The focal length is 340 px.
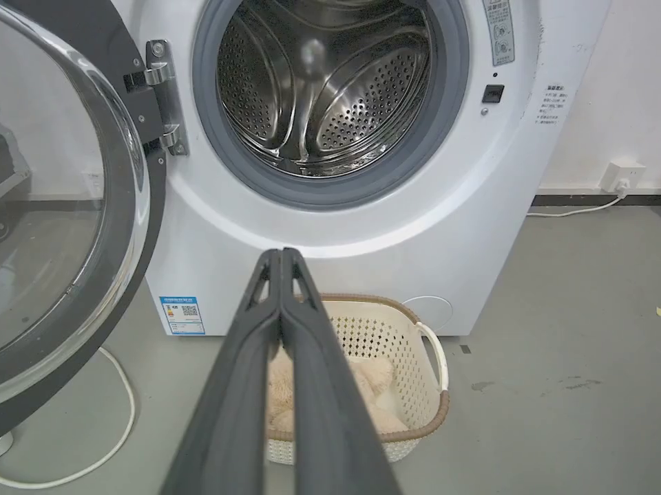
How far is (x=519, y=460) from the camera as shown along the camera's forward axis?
55.4 centimetres

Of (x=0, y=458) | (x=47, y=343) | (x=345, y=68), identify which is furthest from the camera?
(x=345, y=68)

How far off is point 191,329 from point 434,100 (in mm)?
574

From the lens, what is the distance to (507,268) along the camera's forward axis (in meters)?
0.927

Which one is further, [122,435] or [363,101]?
[363,101]

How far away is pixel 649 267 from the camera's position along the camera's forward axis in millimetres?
950

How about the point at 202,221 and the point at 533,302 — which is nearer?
the point at 202,221

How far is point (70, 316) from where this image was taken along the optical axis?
29.0 cm

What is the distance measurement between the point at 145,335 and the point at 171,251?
283mm

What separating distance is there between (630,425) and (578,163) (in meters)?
0.794

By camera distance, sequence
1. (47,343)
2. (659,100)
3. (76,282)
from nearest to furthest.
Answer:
(47,343)
(76,282)
(659,100)

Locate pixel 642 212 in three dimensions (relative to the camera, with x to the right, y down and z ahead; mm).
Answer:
(1021, -117, 1178)

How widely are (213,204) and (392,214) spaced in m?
0.275

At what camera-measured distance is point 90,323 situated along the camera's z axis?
0.270 meters

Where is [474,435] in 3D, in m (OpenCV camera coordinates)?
(0.234, 0.309, 0.581)

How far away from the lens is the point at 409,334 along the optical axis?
581mm

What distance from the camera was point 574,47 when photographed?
0.391 metres

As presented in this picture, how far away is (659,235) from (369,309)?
1037 mm

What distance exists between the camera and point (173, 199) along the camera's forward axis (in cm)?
46.8

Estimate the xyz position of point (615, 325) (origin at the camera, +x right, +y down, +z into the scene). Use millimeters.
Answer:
(619, 171, 789)

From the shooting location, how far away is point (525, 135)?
0.450 m

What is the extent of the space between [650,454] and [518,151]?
0.543 metres

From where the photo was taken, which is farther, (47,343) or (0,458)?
(0,458)
